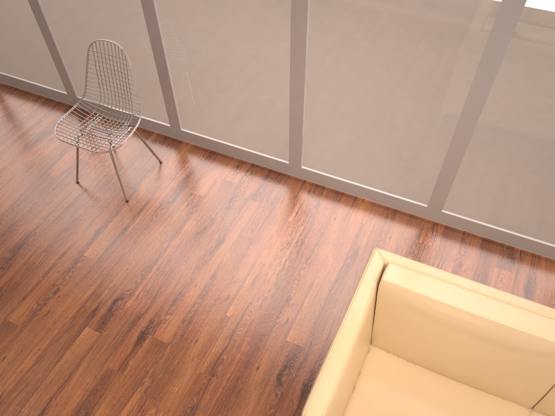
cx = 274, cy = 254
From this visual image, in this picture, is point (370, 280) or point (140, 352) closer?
point (370, 280)

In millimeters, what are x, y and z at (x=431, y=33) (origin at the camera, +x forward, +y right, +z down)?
(2367, 781, -1092)

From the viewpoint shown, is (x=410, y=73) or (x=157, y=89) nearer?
(x=410, y=73)

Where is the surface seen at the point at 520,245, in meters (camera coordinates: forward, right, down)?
(3.11, 1.61, -0.06)

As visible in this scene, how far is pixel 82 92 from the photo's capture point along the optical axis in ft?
12.9

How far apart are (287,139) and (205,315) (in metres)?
1.34

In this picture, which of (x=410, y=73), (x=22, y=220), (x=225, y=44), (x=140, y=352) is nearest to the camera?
(x=410, y=73)

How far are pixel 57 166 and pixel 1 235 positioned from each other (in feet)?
2.32

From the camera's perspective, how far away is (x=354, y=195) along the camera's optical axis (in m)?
3.46

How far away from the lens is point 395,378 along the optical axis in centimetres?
222

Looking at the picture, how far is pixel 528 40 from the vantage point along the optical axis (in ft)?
7.22

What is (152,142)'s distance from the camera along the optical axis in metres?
3.83

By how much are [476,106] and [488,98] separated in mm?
71

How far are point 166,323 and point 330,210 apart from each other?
1.37 m

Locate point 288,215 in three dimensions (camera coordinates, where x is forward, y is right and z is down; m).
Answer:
(3.36, 0.10, -0.27)

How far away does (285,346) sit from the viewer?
9.07 feet

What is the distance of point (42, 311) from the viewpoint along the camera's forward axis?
115 inches

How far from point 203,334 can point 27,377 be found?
3.28 feet

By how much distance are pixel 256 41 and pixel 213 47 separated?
325 millimetres

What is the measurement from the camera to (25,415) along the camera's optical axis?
255 cm

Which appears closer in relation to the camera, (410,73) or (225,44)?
(410,73)

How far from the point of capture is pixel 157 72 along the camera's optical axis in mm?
3372

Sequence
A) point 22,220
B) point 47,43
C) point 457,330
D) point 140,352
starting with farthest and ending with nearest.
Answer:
1. point 47,43
2. point 22,220
3. point 140,352
4. point 457,330
